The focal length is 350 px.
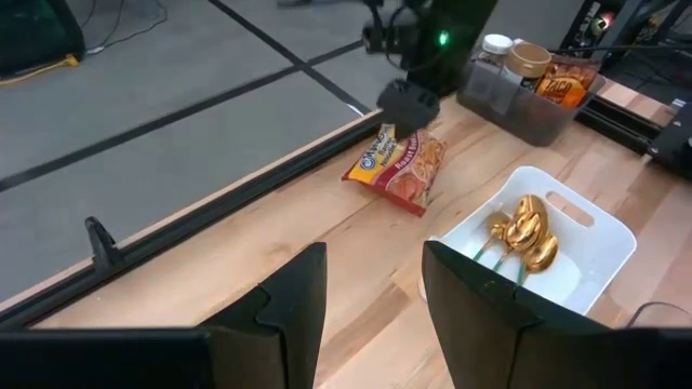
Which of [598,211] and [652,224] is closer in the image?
[598,211]

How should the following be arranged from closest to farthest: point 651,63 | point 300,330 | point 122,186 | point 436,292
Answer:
point 300,330, point 436,292, point 122,186, point 651,63

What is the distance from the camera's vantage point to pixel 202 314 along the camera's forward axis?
36.1cm

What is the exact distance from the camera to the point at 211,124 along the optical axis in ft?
6.217

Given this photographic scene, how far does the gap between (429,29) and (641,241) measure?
0.393 meters

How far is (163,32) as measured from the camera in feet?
8.263

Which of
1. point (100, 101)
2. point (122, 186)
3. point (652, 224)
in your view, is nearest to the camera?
point (652, 224)

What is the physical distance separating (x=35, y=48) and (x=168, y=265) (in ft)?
8.639

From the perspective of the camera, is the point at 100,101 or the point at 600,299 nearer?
the point at 600,299

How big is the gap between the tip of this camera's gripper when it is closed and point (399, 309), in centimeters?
28.9

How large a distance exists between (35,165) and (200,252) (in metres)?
1.813

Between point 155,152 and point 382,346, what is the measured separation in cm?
174.8

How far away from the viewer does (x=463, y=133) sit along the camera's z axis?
0.575 metres

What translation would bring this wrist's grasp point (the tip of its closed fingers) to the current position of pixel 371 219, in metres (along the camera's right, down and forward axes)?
(0.020, 0.009, 0.341)

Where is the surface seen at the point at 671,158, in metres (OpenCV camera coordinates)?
(0.495, -0.061, 0.529)

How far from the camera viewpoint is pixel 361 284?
0.393m

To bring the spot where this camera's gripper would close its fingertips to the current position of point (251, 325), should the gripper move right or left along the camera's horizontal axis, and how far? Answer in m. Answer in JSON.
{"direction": "left", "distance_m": 0.026}

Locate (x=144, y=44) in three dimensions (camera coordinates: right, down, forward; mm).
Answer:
(-1416, -1064, 2404)

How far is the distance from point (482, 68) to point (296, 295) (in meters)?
0.586

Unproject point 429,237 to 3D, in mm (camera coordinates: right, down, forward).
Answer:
(102, 49, 439)

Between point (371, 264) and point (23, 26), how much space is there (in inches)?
109.00

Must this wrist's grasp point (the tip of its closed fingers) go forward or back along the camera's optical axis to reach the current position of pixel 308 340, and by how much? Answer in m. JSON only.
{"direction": "back", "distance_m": 0.034}

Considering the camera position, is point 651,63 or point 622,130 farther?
point 651,63

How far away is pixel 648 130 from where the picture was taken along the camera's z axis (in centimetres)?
58.1

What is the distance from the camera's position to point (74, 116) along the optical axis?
1.883 meters

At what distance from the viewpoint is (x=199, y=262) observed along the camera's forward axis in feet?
1.307

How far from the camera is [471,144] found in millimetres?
558
